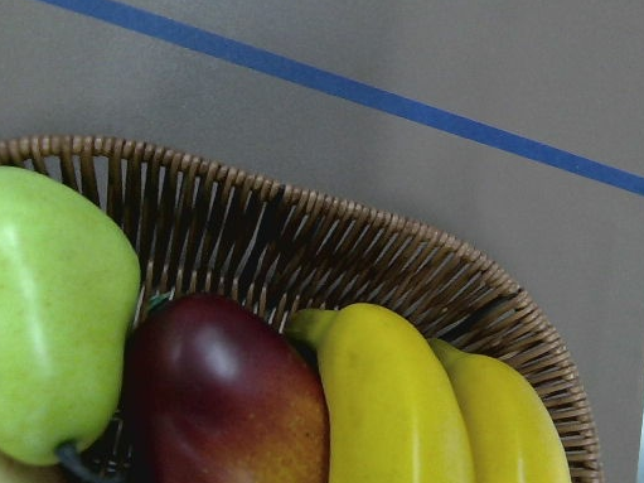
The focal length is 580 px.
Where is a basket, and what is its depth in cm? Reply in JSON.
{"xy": [274, 245], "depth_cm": 23.1}
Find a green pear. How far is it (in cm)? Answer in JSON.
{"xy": [38, 273], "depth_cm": 15.8}
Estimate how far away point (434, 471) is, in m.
0.139
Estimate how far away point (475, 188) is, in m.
0.287
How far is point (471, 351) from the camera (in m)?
0.251
